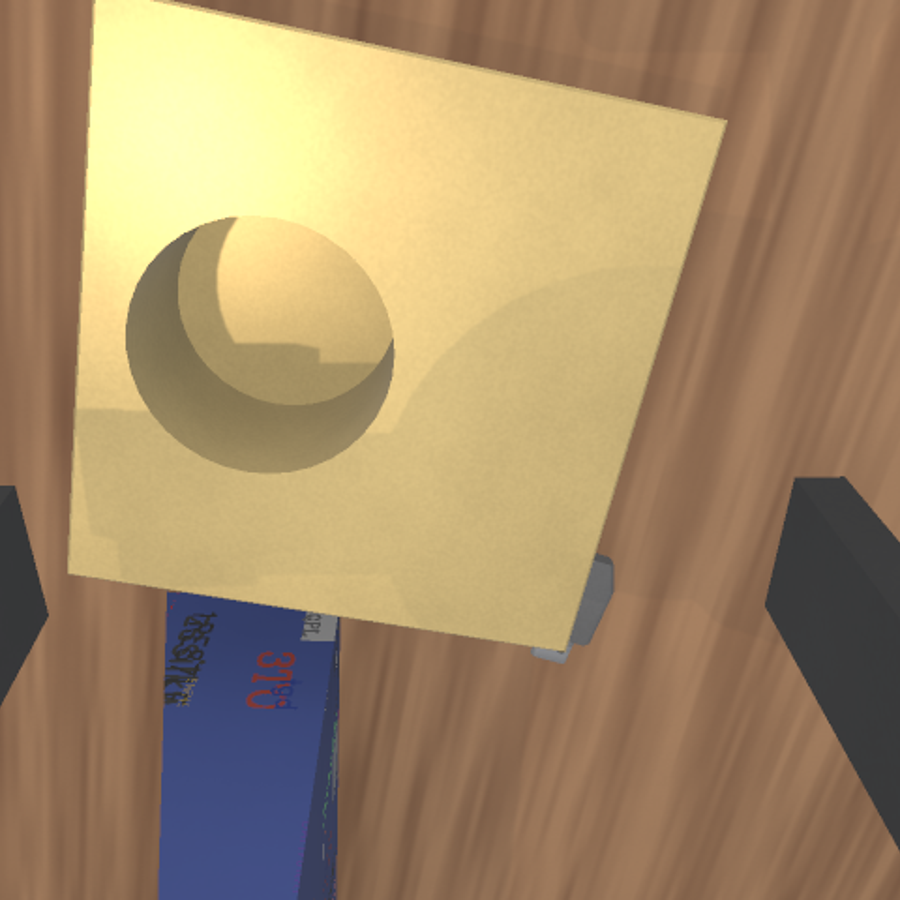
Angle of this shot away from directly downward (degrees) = 23 deg
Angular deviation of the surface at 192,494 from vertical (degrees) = 90 deg
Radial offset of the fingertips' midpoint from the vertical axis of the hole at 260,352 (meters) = 0.030 meters
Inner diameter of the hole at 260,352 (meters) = 0.040 meters
